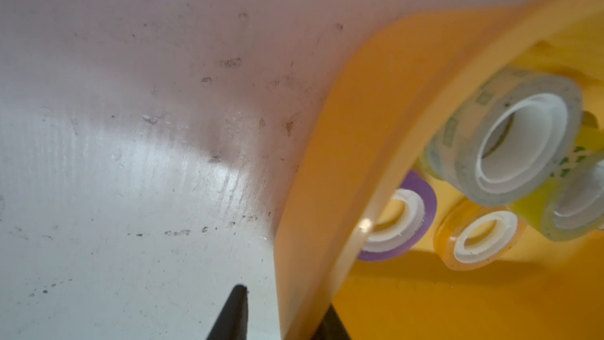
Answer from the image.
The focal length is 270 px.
Distance from the fingertips to the greenish roll seen at (527, 206): 0.119 m.
